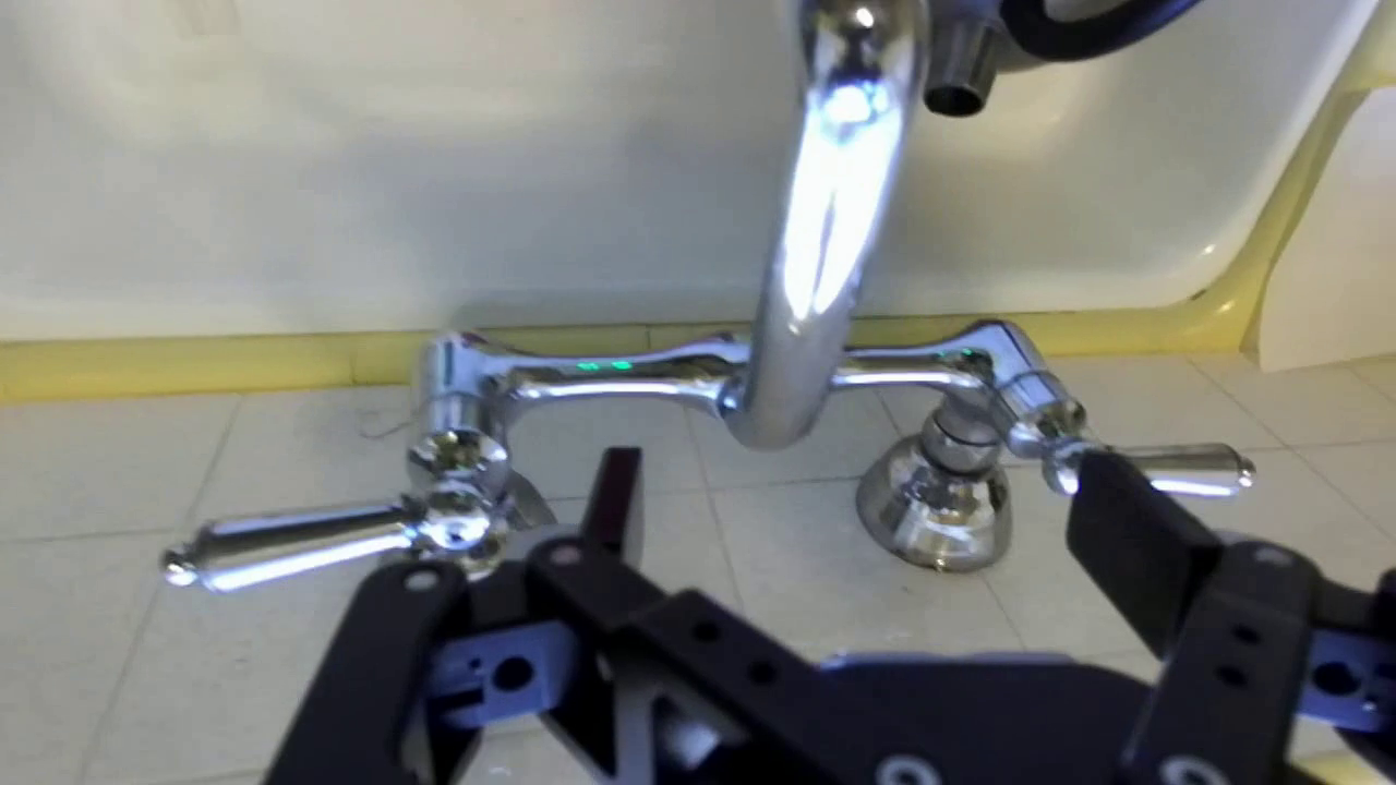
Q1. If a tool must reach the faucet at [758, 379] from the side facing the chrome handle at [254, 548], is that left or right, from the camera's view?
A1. Left.

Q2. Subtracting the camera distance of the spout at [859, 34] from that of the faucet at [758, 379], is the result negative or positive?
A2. Positive.

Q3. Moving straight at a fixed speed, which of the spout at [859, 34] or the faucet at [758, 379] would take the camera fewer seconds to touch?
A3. The spout.

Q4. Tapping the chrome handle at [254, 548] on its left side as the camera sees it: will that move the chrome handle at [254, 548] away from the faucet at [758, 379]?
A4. No.

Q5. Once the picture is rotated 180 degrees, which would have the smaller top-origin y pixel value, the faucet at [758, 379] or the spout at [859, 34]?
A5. The faucet.

